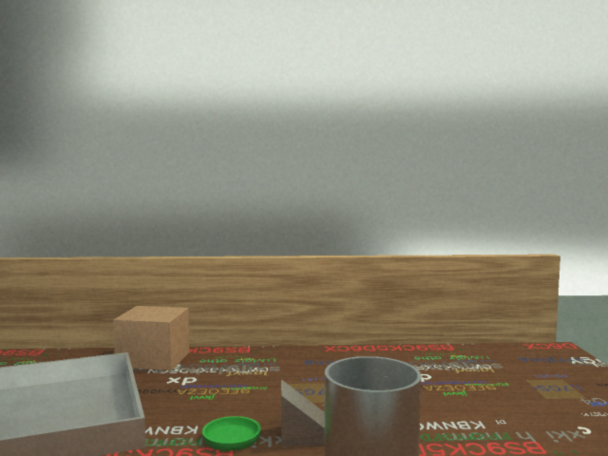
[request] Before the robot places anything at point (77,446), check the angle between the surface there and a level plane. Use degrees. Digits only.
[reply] 90
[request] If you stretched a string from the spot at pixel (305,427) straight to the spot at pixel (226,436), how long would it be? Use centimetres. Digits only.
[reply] 8.6
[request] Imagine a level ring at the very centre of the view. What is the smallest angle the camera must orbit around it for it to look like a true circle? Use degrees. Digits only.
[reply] 83
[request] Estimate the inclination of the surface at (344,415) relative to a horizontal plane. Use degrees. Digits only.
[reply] 90
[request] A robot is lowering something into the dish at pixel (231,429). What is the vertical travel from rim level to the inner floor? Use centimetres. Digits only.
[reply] 0.8
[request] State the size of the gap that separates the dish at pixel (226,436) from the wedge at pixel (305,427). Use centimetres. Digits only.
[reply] 2.2
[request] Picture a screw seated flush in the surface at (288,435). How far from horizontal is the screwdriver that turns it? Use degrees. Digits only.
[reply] 0
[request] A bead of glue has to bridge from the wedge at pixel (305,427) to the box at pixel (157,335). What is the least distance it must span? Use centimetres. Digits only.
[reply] 23.2
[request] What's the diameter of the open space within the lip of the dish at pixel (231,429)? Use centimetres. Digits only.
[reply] 5.6
